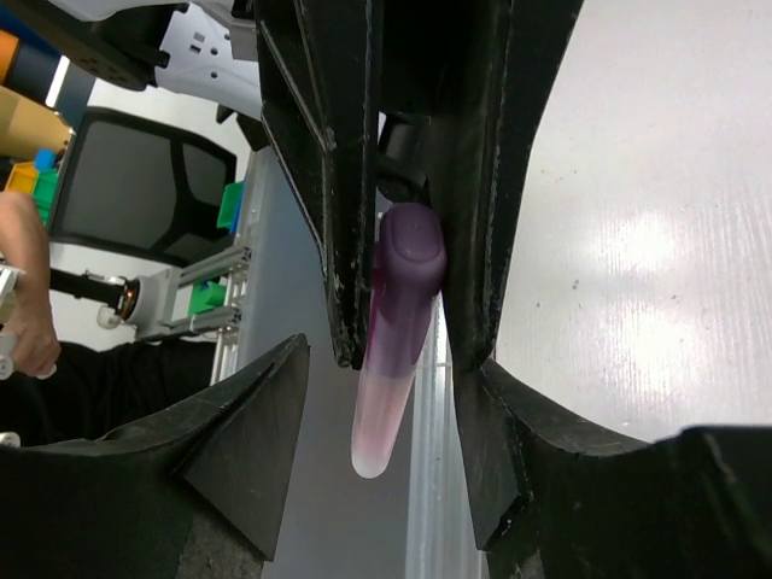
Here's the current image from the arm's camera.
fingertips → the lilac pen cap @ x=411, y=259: 6.0 centimeters
